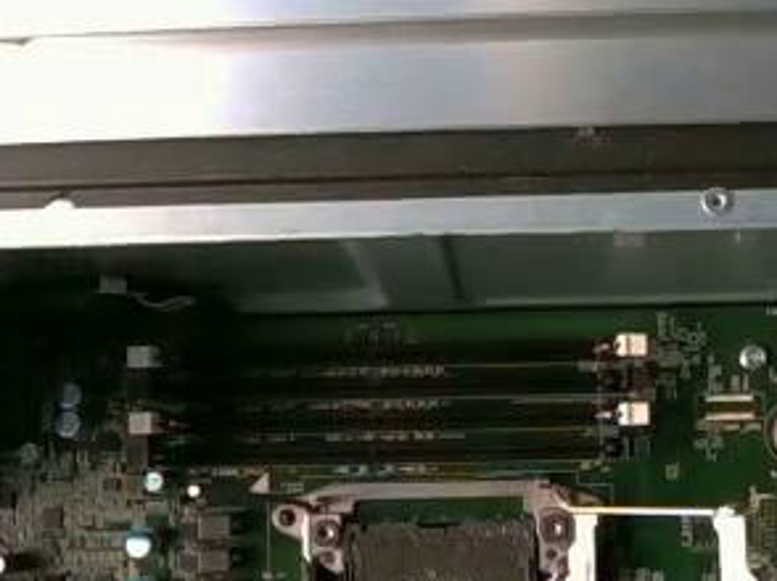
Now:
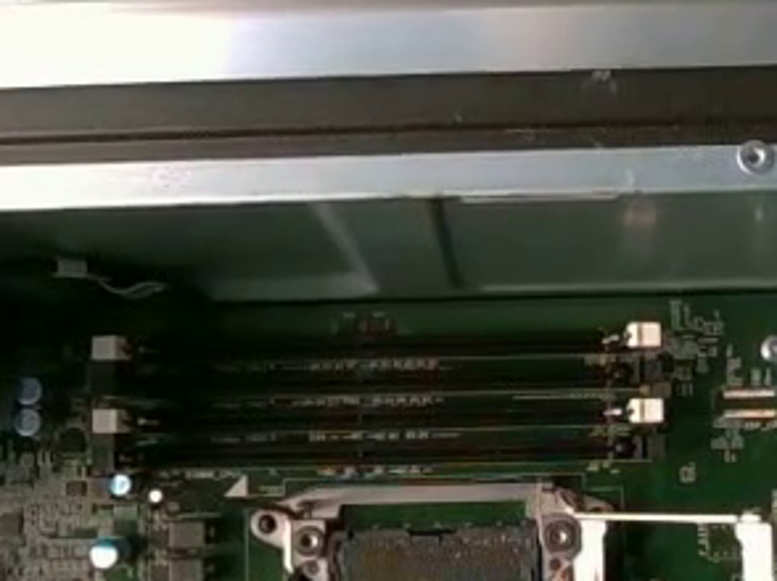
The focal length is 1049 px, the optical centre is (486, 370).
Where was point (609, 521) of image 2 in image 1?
[600, 514]
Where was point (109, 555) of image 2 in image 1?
[143, 546]
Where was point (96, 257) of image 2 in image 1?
[135, 276]
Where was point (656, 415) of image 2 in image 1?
[643, 418]
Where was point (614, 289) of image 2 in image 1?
[605, 302]
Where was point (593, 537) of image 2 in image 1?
[585, 529]
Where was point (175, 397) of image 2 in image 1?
[203, 401]
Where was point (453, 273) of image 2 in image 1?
[457, 289]
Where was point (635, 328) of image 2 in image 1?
[624, 339]
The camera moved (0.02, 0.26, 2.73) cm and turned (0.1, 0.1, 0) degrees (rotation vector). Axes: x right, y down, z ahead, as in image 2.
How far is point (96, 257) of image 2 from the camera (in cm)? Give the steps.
In image 1: (135, 276)
Lens distortion: small
Corrected for the turn = (135, 276) rotated by (-0.1, -0.1, 0) degrees = (133, 278)
Shift in x = 133 - 96 = 37 px
Pixels from centre = 133 - 486 = -353 px
Depth = (focal length × move right - pixels from centre × move ahead) / shift = (1049 × 0.02 - (-353) × 2.73) / 37 = (20.98 - (-963.69)) / 37 = 984.67 / 37 = 26.6 cm
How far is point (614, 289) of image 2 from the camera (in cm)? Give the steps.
In image 1: (605, 302)
Lens distortion: small
Corrected for the turn = (605, 302) rotated by (-0.1, -0.1, 0) degrees = (603, 304)
Shift in y = 304 - 289 = 15 px
Pixels from centre = 304 - 370 = -66 px
Depth = (focal length × move down - pixels from centre × move ahead) / shift = (1049 × 0.26 - (-66) × 2.73) / 15 = (272.74 - (-180.18)) / 15 = 452.92 / 15 = 30.2 cm
